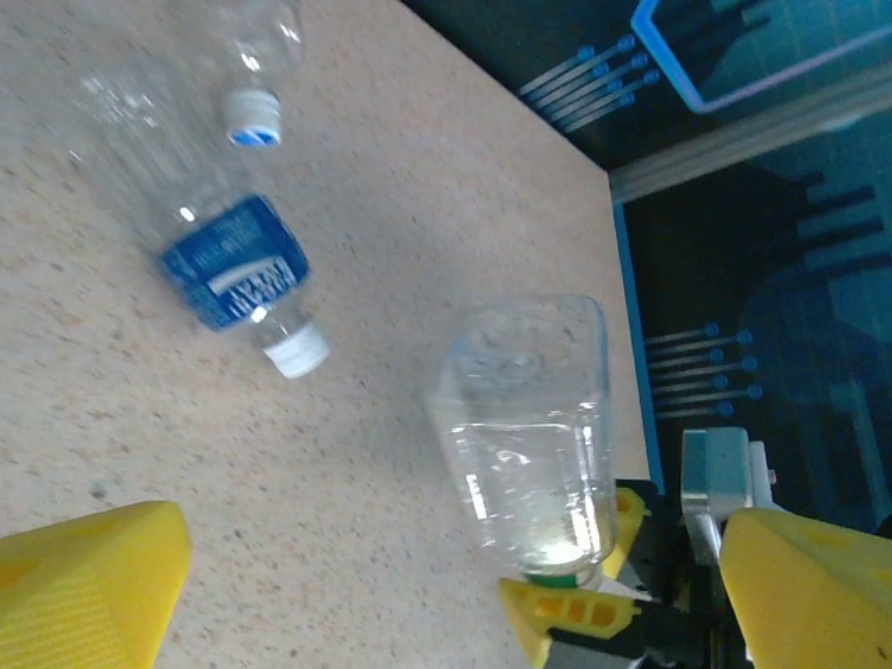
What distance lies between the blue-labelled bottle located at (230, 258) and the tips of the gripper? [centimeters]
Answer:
20.7cm
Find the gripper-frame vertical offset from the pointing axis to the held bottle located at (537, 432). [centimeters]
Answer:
Down 3.1cm
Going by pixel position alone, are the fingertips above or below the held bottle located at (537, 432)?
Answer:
Below
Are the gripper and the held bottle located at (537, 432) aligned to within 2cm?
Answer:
No
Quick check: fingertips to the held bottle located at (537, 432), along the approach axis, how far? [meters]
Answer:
0.069m
